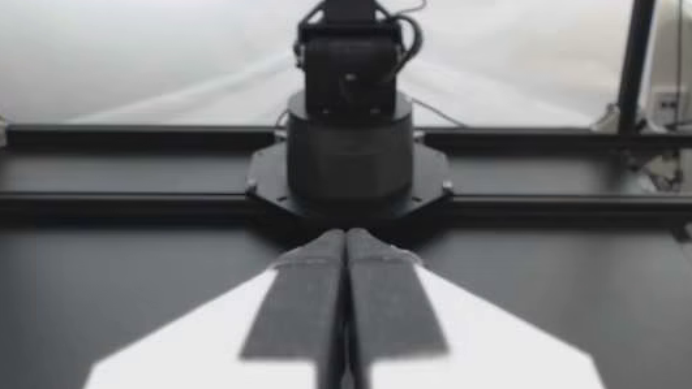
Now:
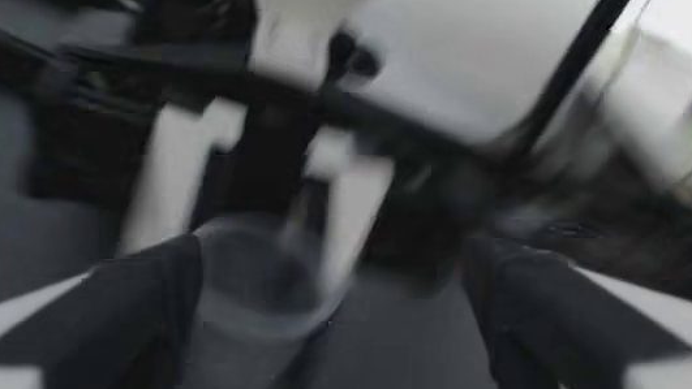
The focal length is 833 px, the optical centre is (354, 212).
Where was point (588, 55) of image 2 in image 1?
[644, 31]
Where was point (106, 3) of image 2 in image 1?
[261, 140]
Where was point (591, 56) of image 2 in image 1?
[647, 31]
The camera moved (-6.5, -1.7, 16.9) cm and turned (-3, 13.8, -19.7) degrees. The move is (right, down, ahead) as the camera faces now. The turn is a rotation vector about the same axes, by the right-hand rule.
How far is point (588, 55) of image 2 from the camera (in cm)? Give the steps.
In image 1: (644, 31)
Lens distortion: small
Without the rotation = (644, 31) rotated by (3, -13.8, 19.7) degrees = (486, 68)
Shift in x = 486 - 588 = -102 px
Pixels from centre = 486 - 354 = 132 px
Depth = (focal length * move right - pixels from centre * move ahead) / shift = (833 * (-6.5) - 132 * 16.9) / (-102) = (-5414.5 - 2230.8) / (-102) = -7645.3 / (-102) = 75.0 cm
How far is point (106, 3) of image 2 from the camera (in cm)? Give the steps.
In image 1: (261, 140)
Lens distortion: small
Without the rotation = (261, 140) rotated by (3, -13.8, 19.7) degrees = (91, 27)
Shift in y = 27 - 3 = 24 px
Pixels from centre = 27 - 212 = -185 px
Depth = (focal length * move down - pixels from centre * move ahead) / shift = (833 * (-1.7) - (-185) * 16.9) / 24 = (-1416.1 - (-3126.5)) / 24 = 1710.4 / 24 = 71.3 cm
